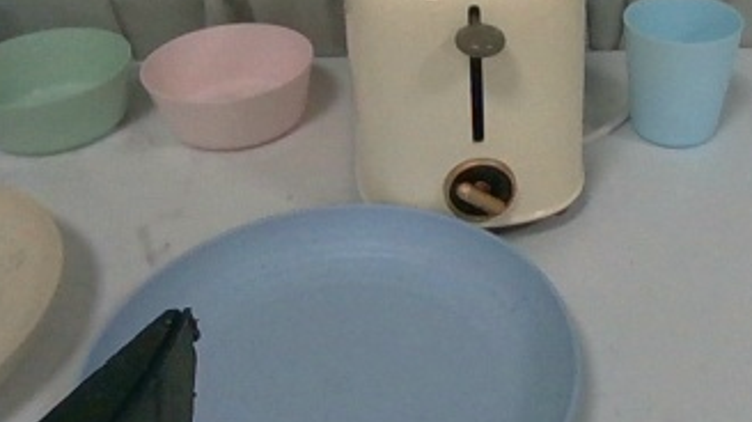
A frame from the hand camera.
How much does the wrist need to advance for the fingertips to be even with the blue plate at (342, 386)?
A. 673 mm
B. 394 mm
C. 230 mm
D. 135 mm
C
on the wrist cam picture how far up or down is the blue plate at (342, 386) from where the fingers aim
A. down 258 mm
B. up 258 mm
A
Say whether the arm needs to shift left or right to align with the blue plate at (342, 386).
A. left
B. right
A
